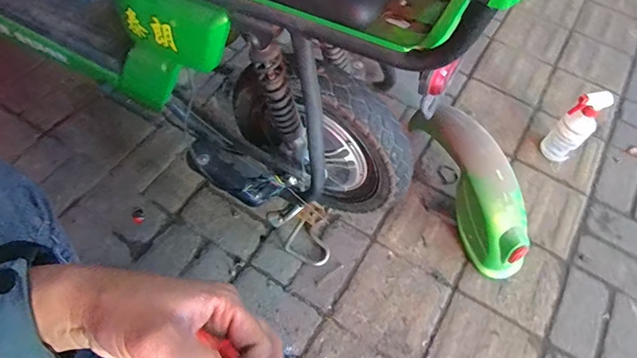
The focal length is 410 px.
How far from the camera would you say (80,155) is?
0.976m

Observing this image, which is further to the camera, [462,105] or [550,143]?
[462,105]

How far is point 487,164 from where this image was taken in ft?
2.623

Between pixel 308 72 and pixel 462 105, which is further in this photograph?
pixel 462 105

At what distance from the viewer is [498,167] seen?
78.5 centimetres

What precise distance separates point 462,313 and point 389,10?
2.142 ft

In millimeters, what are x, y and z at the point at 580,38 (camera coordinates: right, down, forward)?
(822, -443, 1294)

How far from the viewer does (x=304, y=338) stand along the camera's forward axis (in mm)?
797

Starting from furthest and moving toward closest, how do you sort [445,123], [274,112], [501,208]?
[445,123], [501,208], [274,112]

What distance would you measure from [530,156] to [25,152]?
1231mm

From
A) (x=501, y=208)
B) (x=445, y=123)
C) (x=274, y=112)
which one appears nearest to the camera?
(x=274, y=112)

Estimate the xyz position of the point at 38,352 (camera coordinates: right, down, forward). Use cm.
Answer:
(-17.9, 11.1, 26.3)

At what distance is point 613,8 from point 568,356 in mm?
1189

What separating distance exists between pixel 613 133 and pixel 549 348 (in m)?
0.643

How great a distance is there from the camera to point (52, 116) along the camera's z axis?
1.030m

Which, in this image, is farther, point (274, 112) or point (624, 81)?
point (624, 81)

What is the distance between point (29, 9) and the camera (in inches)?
28.68

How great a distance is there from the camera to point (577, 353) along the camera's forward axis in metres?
0.826

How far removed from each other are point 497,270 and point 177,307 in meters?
0.786

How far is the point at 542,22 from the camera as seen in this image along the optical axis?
1346mm

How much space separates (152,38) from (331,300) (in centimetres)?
57.7

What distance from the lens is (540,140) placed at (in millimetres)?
1073

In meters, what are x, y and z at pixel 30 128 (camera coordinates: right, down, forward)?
(-0.701, -0.124, 1.004)
